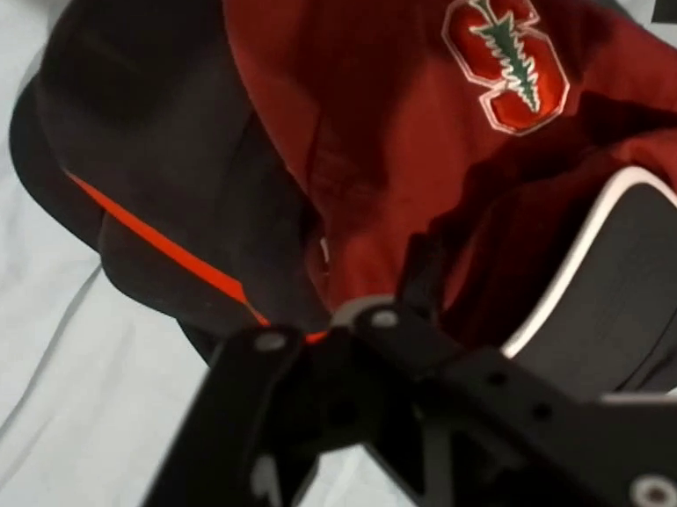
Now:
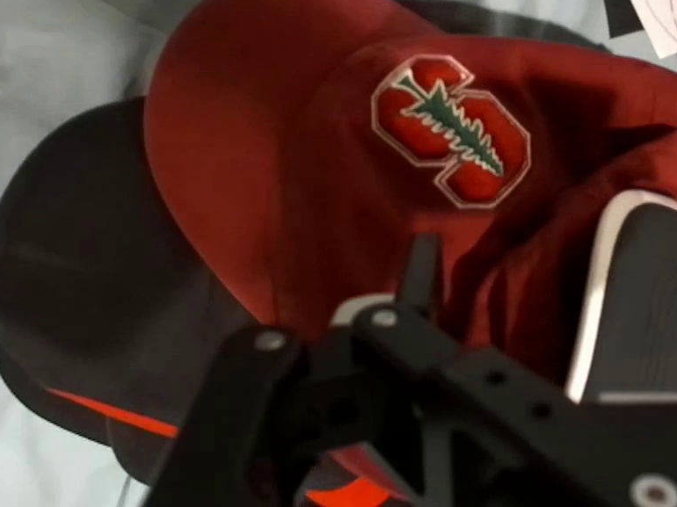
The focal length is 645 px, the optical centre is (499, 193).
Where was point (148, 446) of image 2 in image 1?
[135, 253]
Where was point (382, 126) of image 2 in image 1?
[450, 36]
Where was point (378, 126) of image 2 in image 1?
[446, 34]
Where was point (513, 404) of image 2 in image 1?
on the gripper
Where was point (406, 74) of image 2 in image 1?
out of view
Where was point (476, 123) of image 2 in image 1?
[530, 60]
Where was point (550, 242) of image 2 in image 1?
[564, 181]
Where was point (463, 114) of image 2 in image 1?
[521, 48]
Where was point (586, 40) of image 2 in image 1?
[630, 18]
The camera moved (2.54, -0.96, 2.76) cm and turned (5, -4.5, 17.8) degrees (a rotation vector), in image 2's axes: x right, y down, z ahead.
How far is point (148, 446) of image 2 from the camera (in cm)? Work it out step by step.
Match in image 1: (135, 253)
Lens distortion: small
Corrected for the turn = (135, 253) rotated by (-5, 4.5, -17.8) degrees = (235, 405)
Parallax in x = 235 - 148 = 87 px
Pixels from centre = 235 - 499 = -264 px
Depth = (focal length · move right - pixels from centre · move ahead) / parallax = (645 · 2.54 - (-264) · 2.76) / 87 = (1638.3 - (-728.64)) / 87 = 2366.94 / 87 = 27.2 cm
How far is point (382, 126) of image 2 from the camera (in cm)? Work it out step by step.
Match in image 1: (450, 36)
Lens distortion: small
Corrected for the turn = (450, 36) rotated by (-5, 4.5, -17.8) degrees = (464, 109)
Parallax in x = 464 - 382 = 82 px
Pixels from centre = 464 - 499 = -35 px
Depth = (focal length · move right - pixels from centre · move ahead) / parallax = (645 · 2.54 - (-35) · 2.76) / 82 = (1638.3 - (-96.6)) / 82 = 1734.9 / 82 = 21.2 cm
